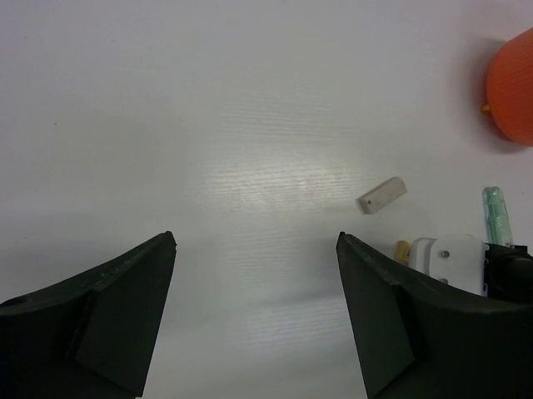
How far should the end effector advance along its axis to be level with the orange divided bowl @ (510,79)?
About 26.2 centimetres
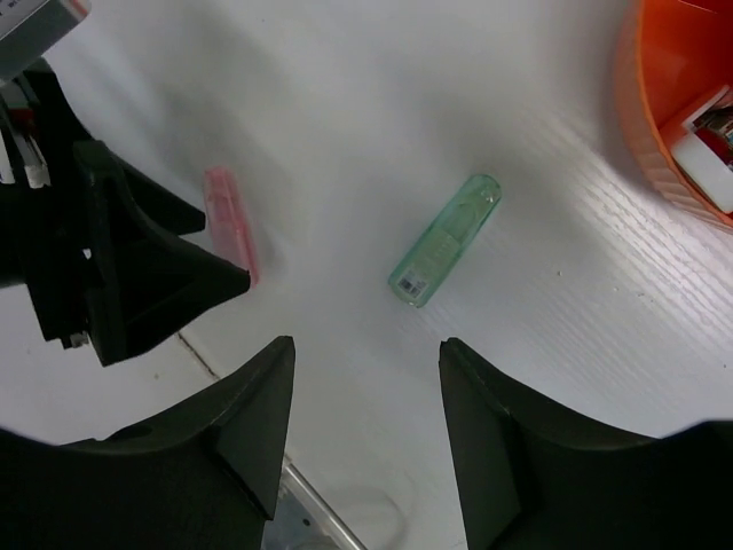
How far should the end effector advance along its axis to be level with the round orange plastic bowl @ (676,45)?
About 12.8 centimetres
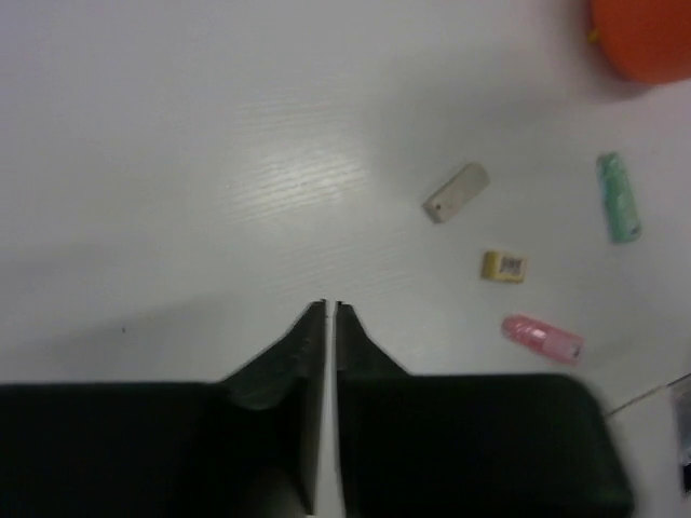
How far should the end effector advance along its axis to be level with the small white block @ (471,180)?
About 17.3 centimetres
